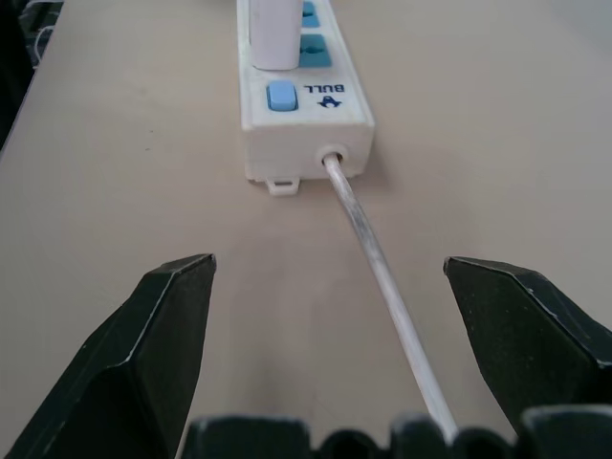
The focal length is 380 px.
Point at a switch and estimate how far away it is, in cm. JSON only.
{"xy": [281, 95], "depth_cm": 17.3}
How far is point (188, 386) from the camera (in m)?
0.078
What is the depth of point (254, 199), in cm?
19.2
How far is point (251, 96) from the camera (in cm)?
17.7
